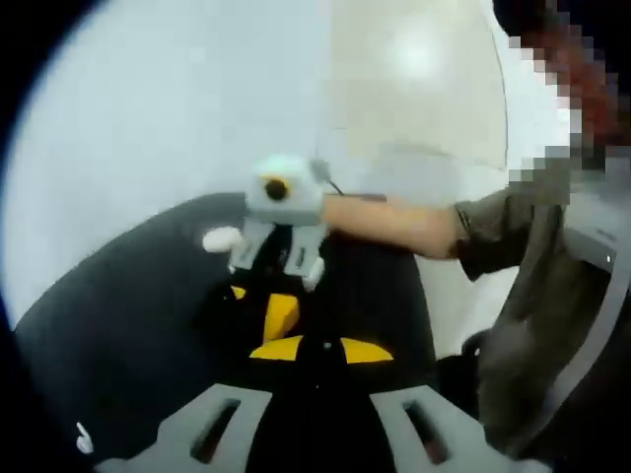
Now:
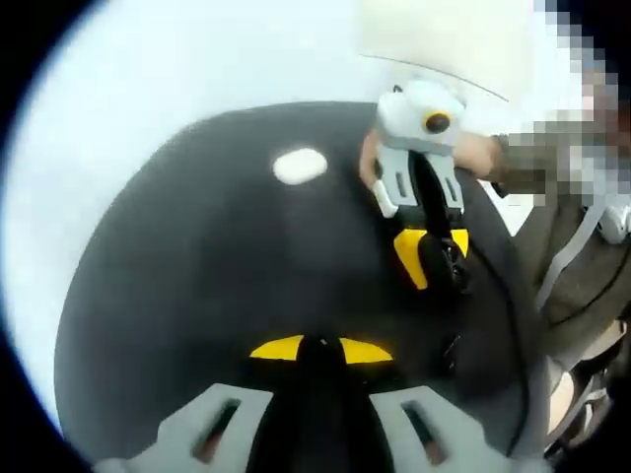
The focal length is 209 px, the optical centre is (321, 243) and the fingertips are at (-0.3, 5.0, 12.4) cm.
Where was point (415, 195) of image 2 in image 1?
[254, 260]
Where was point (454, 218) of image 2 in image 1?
[294, 285]
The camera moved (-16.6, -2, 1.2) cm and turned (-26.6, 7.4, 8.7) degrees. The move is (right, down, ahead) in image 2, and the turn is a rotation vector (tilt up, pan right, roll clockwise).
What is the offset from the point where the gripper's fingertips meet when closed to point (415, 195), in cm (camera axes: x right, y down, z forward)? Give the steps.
Same point in image 1: (254, 260)
Lens distortion: small
Corrected for the turn = (254, 260) rotated by (26.6, -7.4, -8.7) degrees = (213, 171)
Disparity in x = 213 − 415 = -202 px
Pixels from centre = 213 − 321 = -108 px
Depth = (focal length × move right − pixels from centre × move ahead) ÷ disparity = (209 × (-16.6) − (-108) × 1.2) ÷ (-202) = (-3469.4 − (-129.6)) ÷ (-202) = -3339.8 ÷ (-202) = 16.5 cm
Right of the camera ≈ 8.2 cm
Down from the camera ≈ -4.2 cm
Offset = (right, down, depth) − fingertips = (8.2, -4.2, 16.5) − (-0.3, 5.0, 12.4) = (8.5, -9.2, 4.1) cm
Between the fingers? no
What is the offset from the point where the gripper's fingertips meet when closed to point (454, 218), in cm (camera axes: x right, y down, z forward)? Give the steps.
Same point in image 1: (294, 285)
Lens distortion: too large to triangulate
Depth by eye ≈ 15.6 cm
Right of the camera ≈ 11.6 cm
Down from the camera ≈ -2.2 cm
Offset = (right, down, depth) − fingertips = (11.6, -2.2, 15.6) − (-0.3, 5.0, 12.4) = (11.9, -7.2, 3.2) cm
Between the fingers? no
